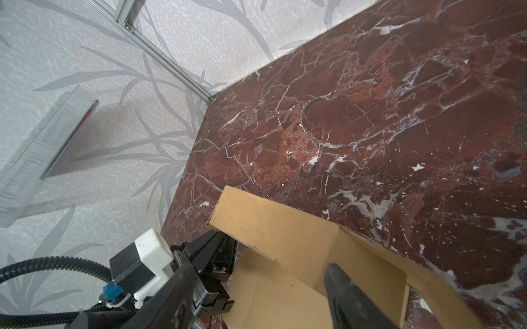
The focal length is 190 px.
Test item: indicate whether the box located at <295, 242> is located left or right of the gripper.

Right!

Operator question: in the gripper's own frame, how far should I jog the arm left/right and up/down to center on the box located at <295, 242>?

It's 1.3 in to the right and 1.2 in down.

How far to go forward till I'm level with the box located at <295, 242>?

That'd be 1.7 in.

